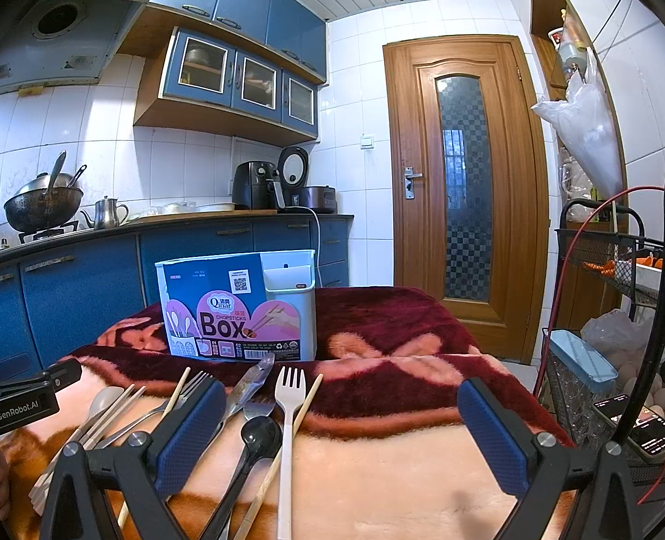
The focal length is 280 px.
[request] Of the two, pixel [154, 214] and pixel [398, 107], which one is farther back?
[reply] Farther: pixel [398, 107]
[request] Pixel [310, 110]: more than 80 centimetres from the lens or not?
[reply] yes
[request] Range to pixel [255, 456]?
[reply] About 13.8 centimetres.
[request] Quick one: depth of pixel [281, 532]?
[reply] 8.8 centimetres, roughly.
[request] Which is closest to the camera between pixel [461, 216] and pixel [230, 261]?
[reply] Pixel [230, 261] is nearer.
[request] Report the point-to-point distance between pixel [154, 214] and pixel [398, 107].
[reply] About 136.6 centimetres apart.
